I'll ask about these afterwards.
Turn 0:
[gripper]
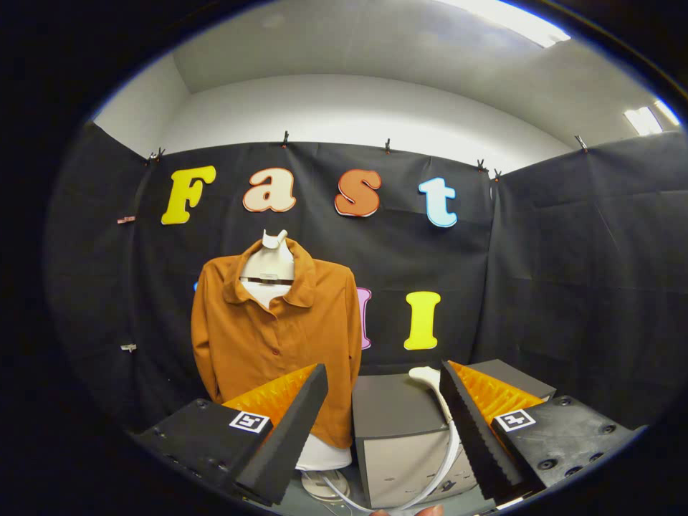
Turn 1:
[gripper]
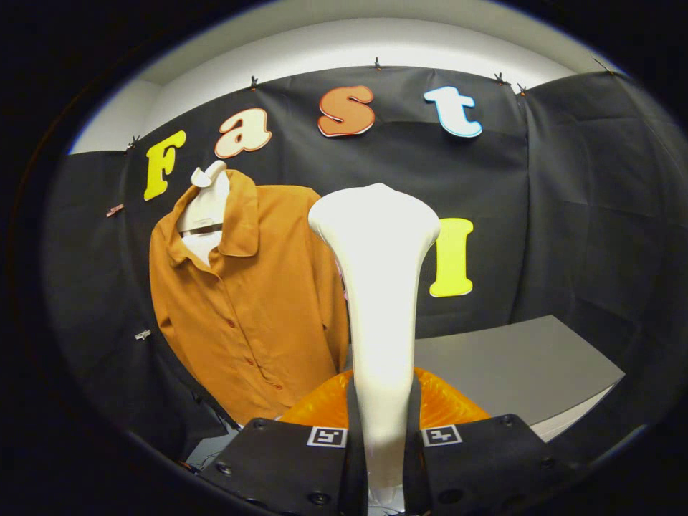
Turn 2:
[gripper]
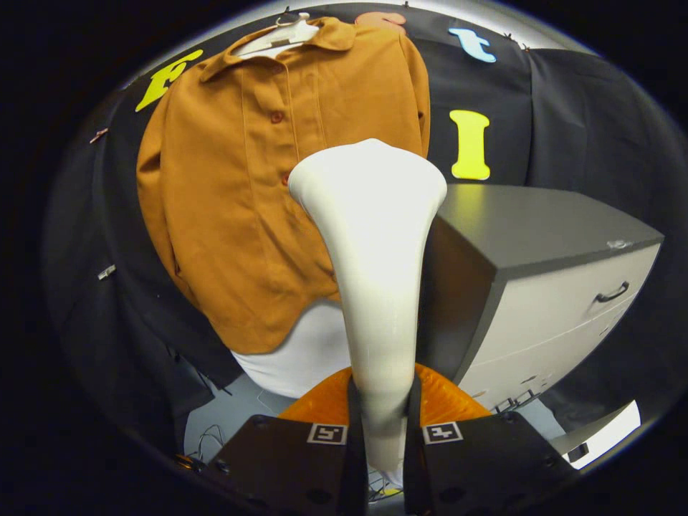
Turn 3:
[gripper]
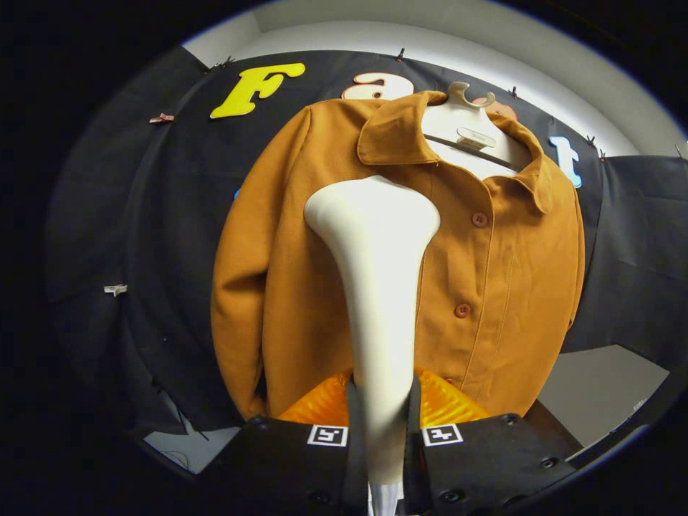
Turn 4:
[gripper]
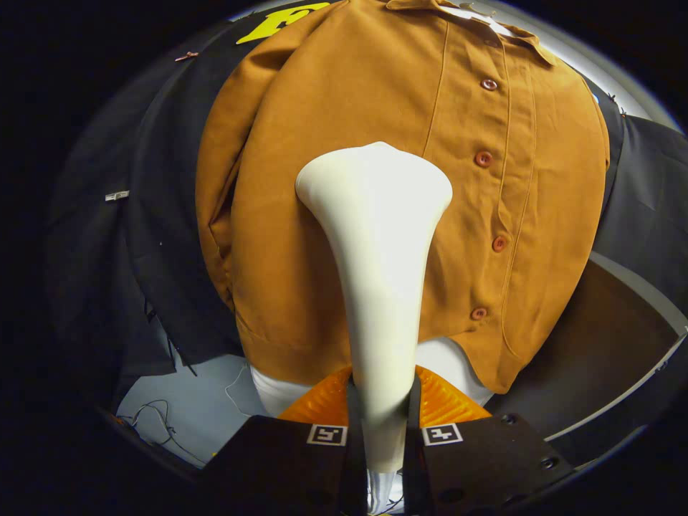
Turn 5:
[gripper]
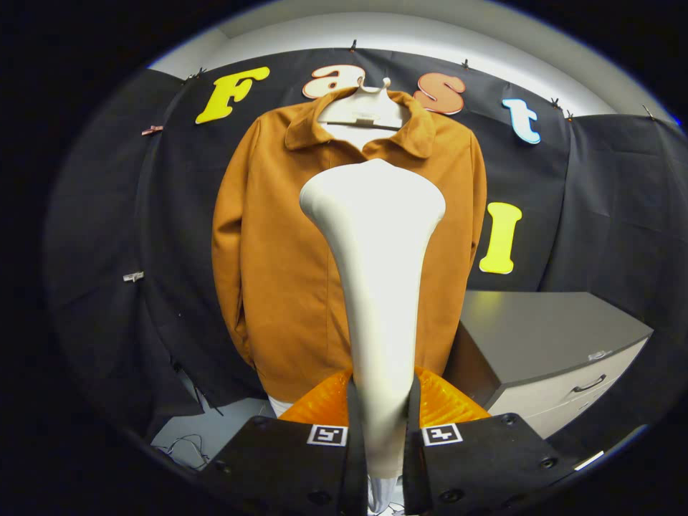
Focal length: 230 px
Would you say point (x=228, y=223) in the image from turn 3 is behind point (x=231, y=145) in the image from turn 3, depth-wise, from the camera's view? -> No
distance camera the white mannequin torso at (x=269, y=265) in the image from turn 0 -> 54.1 cm
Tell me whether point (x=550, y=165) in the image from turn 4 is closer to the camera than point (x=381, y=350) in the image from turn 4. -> No
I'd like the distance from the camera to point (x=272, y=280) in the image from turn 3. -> 20.1 cm
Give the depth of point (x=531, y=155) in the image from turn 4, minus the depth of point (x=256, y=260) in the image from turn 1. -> -21.6 cm
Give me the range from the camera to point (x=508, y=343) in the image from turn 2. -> 20.3 cm
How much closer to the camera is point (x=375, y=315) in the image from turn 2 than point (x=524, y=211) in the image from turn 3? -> 8.5 cm
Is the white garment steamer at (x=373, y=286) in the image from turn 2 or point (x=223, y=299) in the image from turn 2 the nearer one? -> The white garment steamer at (x=373, y=286) in the image from turn 2
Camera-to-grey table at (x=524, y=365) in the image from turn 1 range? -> 27.7 cm
